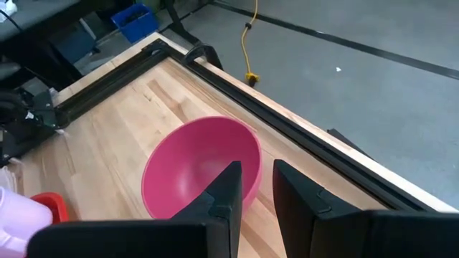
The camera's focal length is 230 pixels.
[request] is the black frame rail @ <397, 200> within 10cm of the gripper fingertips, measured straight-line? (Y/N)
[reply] N
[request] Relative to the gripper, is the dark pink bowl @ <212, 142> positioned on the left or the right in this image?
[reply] Left
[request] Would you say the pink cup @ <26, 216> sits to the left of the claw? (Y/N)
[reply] Y
